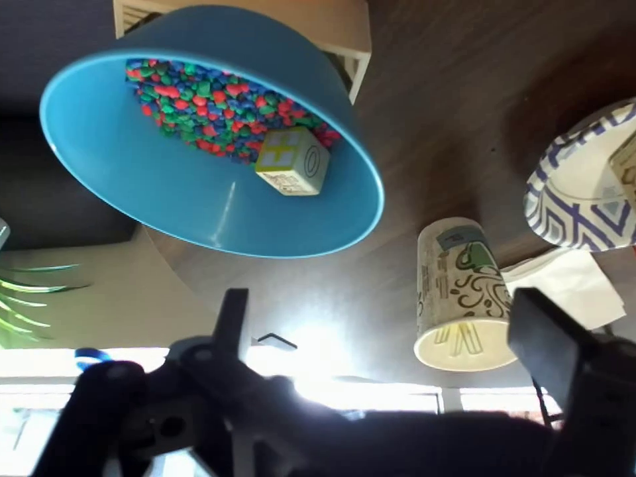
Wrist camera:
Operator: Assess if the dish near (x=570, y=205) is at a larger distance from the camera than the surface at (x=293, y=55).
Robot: yes
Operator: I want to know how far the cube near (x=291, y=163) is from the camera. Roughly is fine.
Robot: 27 cm
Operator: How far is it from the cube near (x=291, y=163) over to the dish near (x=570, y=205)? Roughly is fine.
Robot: 26 cm
